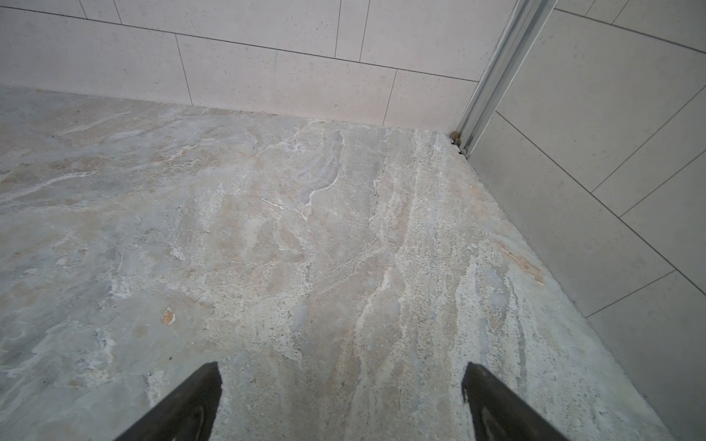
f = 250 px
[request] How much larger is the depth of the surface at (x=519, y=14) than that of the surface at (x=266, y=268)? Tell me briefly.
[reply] I'd say 5.4 inches.
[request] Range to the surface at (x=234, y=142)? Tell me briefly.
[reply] Its depth is about 12.3 inches.
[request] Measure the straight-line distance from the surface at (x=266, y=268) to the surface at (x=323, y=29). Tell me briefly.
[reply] Estimated: 12.5 inches.
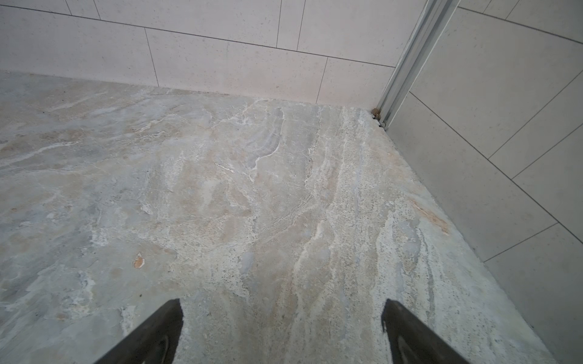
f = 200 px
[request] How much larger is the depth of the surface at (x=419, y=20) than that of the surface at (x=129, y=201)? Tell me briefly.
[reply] I'd say 5.8 inches.
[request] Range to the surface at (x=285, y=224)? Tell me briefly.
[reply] Its depth is about 8.1 inches.
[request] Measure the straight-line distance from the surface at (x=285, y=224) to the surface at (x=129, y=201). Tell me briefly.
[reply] Estimated: 6.0 inches.
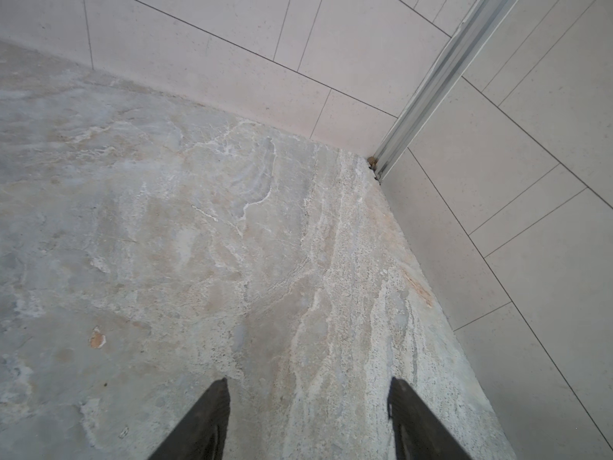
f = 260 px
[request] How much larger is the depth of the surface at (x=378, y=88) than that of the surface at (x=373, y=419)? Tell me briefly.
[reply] I'd say 9.0 inches.
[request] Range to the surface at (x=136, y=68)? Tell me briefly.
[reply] Its depth is about 13.4 inches.
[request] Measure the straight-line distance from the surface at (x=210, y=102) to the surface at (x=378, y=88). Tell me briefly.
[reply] Estimated: 10.2 inches.
